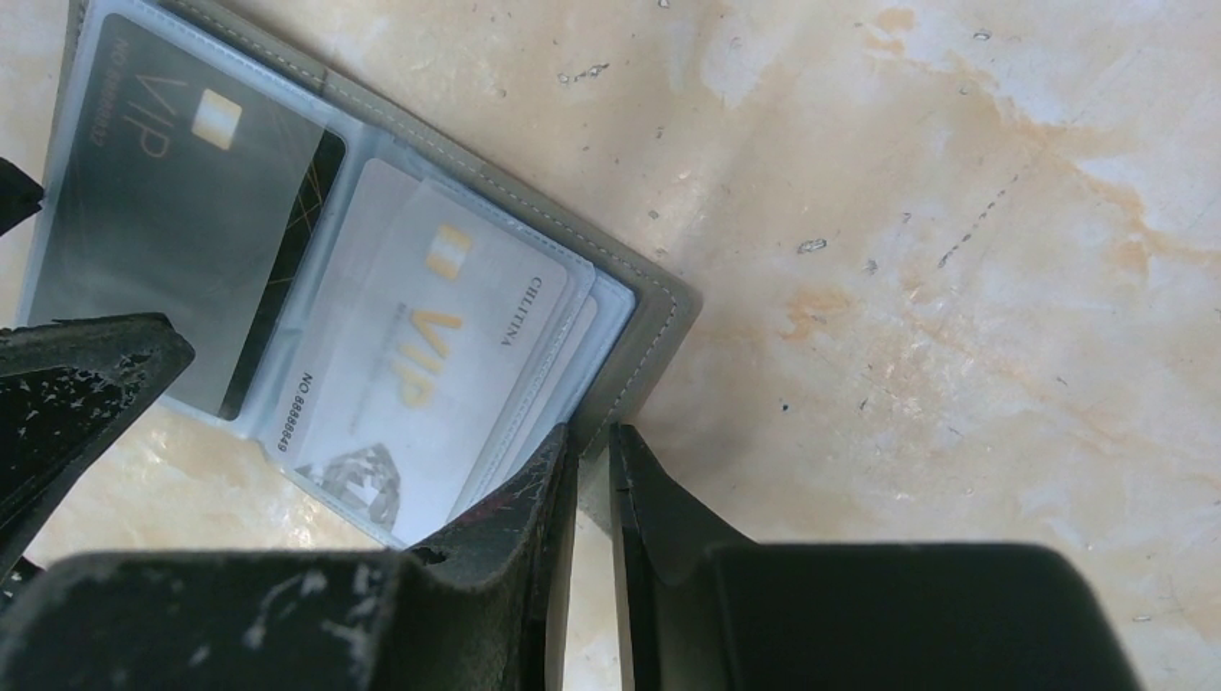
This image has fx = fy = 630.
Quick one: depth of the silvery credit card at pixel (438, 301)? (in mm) 140 mm
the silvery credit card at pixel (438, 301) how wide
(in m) 0.052 m
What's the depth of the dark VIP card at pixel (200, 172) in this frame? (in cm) 14.2 cm
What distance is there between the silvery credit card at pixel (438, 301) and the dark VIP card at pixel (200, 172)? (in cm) 6.3 cm
